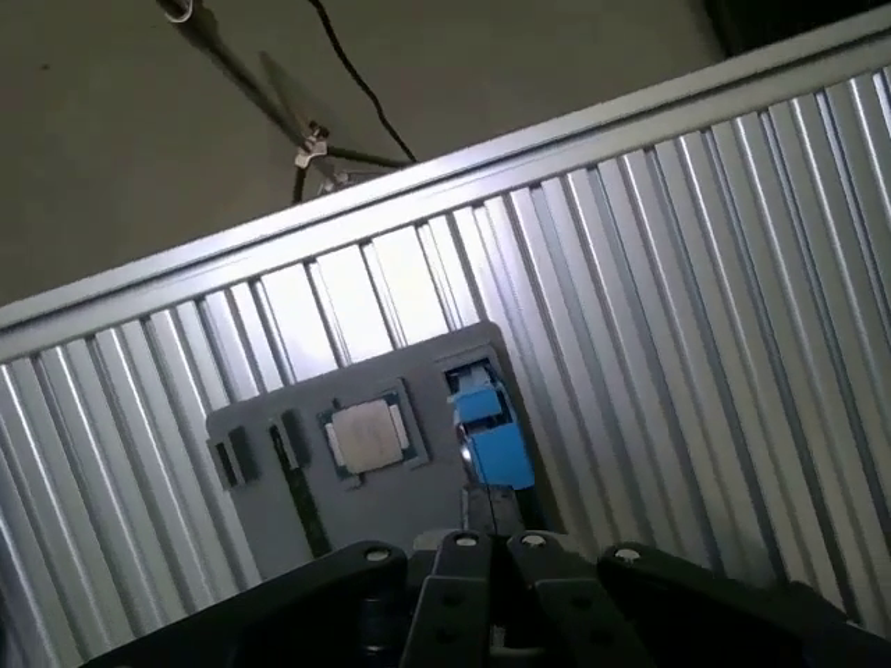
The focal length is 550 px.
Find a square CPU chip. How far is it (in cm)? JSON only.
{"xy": [371, 433], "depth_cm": 35.2}
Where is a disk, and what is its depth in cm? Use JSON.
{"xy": [490, 427], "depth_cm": 21.6}
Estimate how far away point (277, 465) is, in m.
0.341
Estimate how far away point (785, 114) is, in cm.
36.4
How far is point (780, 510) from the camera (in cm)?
37.5
